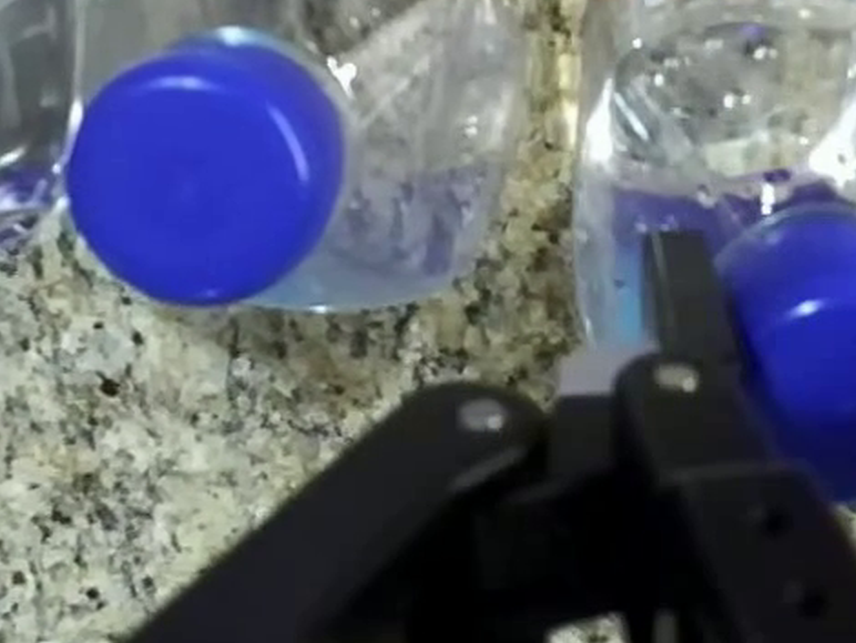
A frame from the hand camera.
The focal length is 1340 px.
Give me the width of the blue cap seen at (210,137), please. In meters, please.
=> around 0.030 meters
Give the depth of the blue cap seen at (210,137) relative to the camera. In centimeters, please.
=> around 14.8 centimeters
